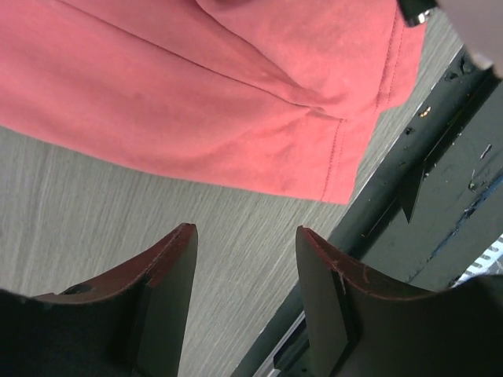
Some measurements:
(1) How far is the fingertip position from the cloth @ x=261, y=96? Give it in millimeters. Roughly is fine. Tell me briefly.
Solution: Distance from the fingertips to the cloth @ x=261, y=96: 91 mm.
